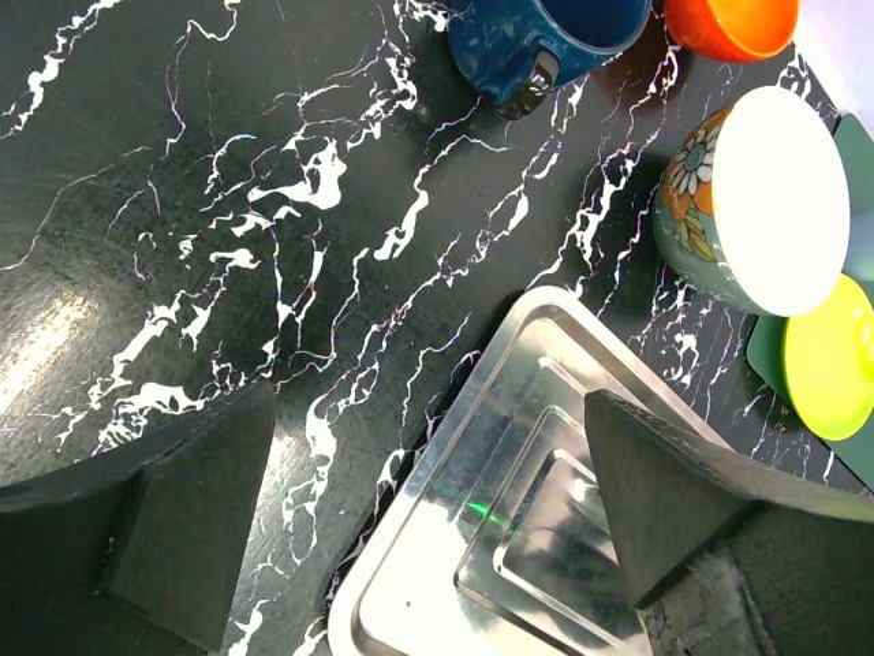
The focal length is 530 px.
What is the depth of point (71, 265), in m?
0.24
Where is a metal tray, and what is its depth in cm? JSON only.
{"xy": [489, 556], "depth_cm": 33.2}
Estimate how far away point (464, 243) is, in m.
0.33
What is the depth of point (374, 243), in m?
0.30
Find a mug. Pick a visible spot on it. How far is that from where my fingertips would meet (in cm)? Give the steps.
Where the fingertips would meet: at (432, 402), depth ≈ 14.9 cm
Mug: at (751, 204), depth ≈ 34.0 cm
Ahead = object depth − fingertip depth = 34.0 − 14.9 = 19.1 cm
Right of the fingertips ≈ 20.3 cm
Down from the fingertips ≈ -10.2 cm
Straight-line distance = √(ahead² + right² + down²) = √(19.1² + 20.3² + (-10.2)²) = 29.7 cm
